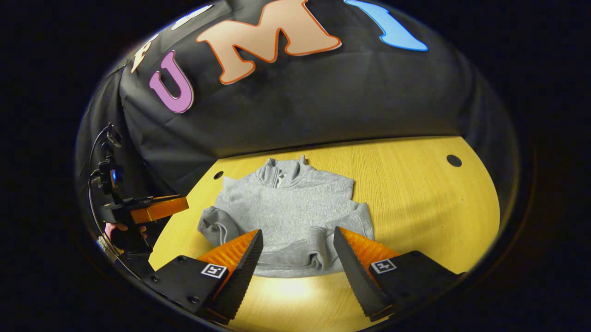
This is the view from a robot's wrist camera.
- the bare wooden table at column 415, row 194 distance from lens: 0.231 metres
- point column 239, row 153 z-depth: 0.585 metres
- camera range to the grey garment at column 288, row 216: 0.288 metres
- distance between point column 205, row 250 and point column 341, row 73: 0.631 metres
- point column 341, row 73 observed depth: 0.306 metres
